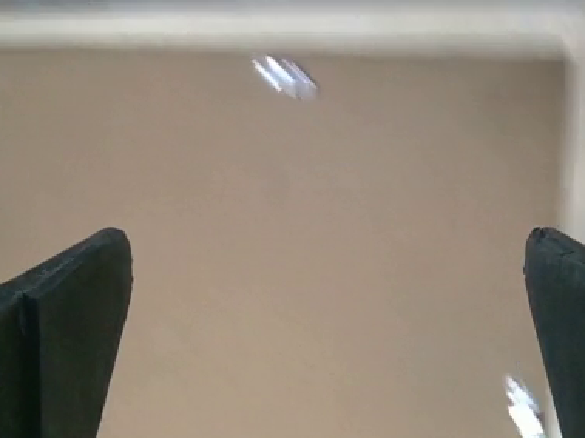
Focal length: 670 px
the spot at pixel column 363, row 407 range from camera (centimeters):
28.7
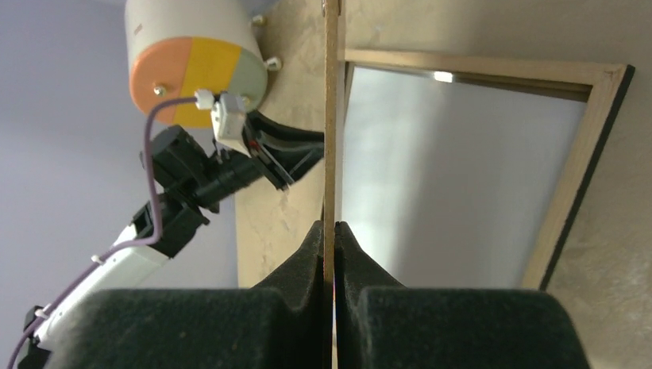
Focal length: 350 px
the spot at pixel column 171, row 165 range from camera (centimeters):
43.0
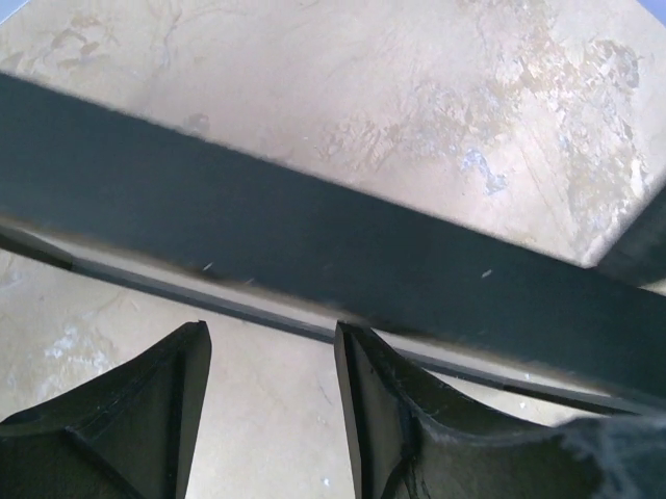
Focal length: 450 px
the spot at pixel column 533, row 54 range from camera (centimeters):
54.1
